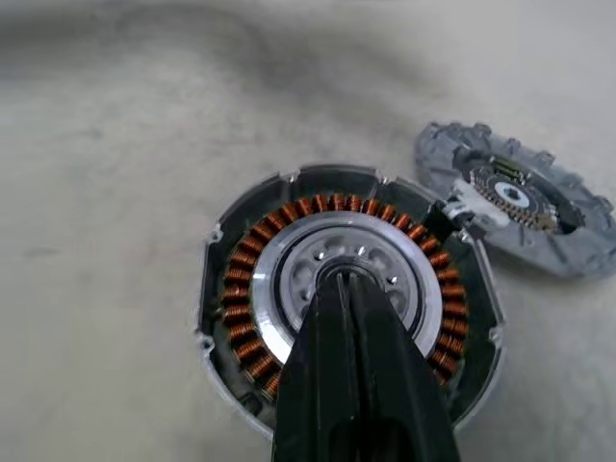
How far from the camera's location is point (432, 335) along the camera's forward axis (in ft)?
0.358

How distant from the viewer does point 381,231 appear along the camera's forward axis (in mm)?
122

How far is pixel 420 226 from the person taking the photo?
0.126 meters

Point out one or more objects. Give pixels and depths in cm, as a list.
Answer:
- motor housing [242, 290]: 10.9 cm

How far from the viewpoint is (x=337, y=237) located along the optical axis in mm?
120

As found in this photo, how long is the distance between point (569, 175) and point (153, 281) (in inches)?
7.55

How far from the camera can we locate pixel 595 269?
15.0 centimetres

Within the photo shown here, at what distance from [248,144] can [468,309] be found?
11.8 centimetres

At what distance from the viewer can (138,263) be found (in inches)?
5.34

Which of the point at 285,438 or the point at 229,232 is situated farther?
the point at 229,232

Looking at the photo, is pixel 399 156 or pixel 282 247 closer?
pixel 282 247

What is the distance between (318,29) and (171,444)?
249mm

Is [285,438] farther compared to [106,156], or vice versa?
[106,156]

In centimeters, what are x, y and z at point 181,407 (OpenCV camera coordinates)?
(-3.6, 5.2, 11.1)

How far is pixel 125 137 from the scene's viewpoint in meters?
0.170

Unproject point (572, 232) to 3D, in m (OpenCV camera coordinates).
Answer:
(0.114, 0.001, 0.161)

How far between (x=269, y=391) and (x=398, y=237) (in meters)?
0.060

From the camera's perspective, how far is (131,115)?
178 mm
